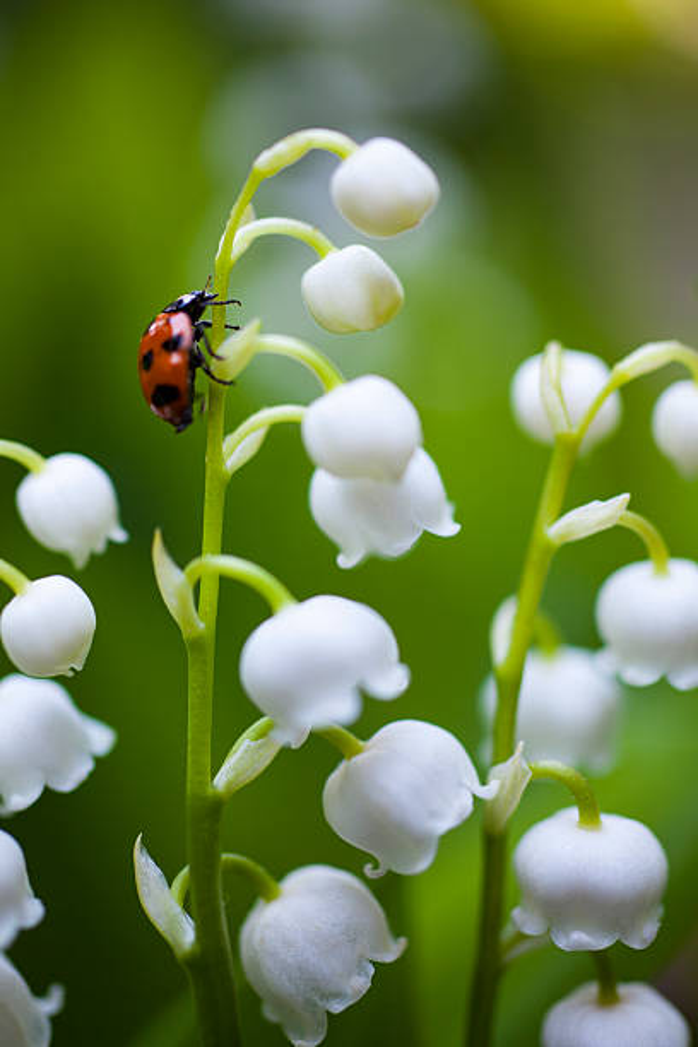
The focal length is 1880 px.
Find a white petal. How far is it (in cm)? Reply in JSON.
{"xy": [313, 948], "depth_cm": 8.5}
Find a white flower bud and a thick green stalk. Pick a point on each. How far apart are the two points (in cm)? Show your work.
White flower bud: pixel (402, 794), depth ~ 8.3 cm
Thick green stalk: pixel (507, 736), depth ~ 9.1 cm
Difference in the image plane ~ 0.6 cm
Depth difference = 9.1 - 8.3 = 0.8 cm
Distance = sqrt(difference in the image plane**2 + depth difference**2) = sqrt(0.6**2 + 0.8**2) = 1.0 cm
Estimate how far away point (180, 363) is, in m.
0.085
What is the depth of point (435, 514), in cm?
8.4
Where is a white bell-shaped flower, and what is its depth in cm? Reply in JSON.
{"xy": [320, 664], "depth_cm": 7.6}
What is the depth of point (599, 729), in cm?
10.7
